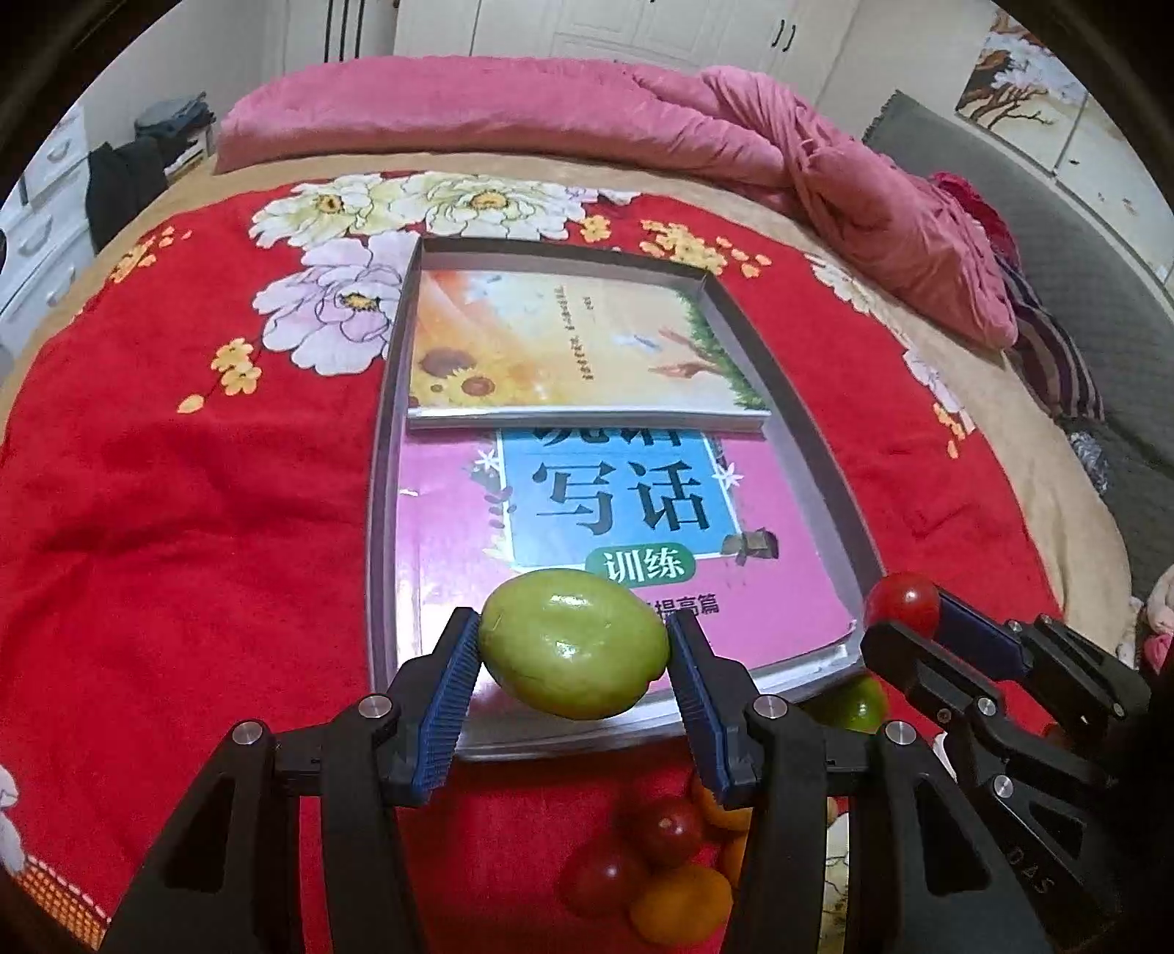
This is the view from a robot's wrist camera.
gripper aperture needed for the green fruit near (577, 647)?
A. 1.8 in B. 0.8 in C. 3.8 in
A. 1.8 in
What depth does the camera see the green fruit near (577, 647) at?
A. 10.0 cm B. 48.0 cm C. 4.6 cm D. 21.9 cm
A. 10.0 cm
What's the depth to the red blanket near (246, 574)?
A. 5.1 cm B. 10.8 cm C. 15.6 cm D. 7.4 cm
C. 15.6 cm
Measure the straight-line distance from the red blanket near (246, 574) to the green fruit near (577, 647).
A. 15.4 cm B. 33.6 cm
A. 15.4 cm
